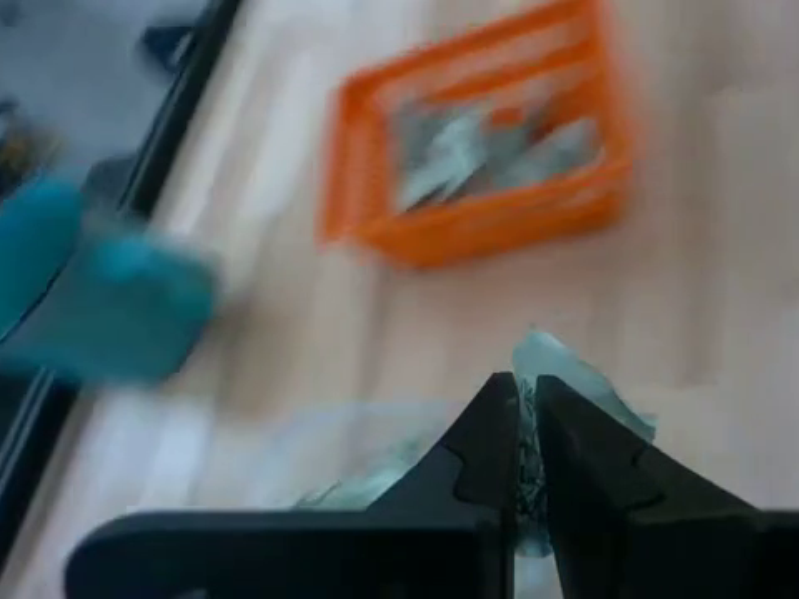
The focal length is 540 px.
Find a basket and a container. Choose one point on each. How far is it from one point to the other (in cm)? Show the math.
Basket: pixel (541, 50), depth ≈ 28.7 cm
Container: pixel (75, 298), depth ≈ 27.5 cm
Gap in the image plane ≈ 27.6 cm
Depth gap = 28.7 − 27.5 = 1.2 cm
Straight-line distance = √(gap in the image plane² + depth gap²) = √(27.6² + 1.2²) = 27.6 cm
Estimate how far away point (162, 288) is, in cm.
29.4
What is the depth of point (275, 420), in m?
0.300
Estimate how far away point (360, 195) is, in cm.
29.2
